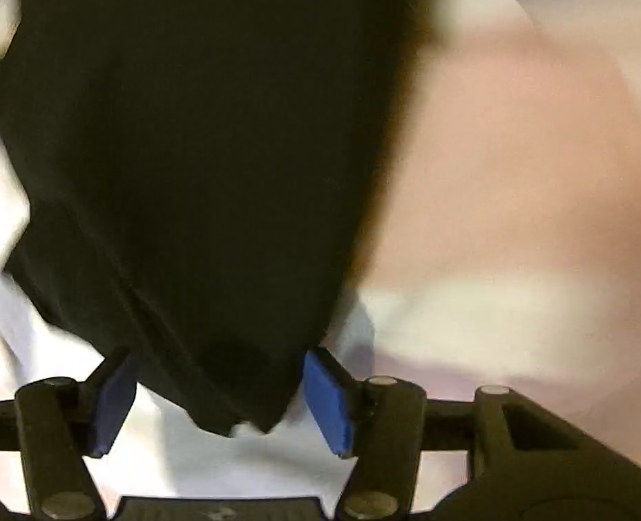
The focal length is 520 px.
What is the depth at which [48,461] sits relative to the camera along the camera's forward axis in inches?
2.60

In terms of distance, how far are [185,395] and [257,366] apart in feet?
0.10

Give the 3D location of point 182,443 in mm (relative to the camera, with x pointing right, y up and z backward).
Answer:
(-50, -70, -183)

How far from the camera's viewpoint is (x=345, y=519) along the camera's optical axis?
0.211 feet

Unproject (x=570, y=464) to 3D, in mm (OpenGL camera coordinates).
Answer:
(41, -32, -72)

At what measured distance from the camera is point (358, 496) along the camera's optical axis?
68mm

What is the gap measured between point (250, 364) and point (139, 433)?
3.02 inches

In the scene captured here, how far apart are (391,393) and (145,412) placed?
0.14m

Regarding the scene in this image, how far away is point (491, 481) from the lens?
6.9 centimetres

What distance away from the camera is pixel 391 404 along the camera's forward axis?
93 mm

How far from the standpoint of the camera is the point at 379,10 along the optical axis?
153 millimetres

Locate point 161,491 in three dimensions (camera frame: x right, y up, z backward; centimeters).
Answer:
(-6.0, -9.4, -18.8)

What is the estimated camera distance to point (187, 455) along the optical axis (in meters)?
0.18

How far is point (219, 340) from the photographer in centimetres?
16.6

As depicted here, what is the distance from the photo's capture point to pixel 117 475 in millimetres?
207

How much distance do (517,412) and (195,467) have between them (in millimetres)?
129
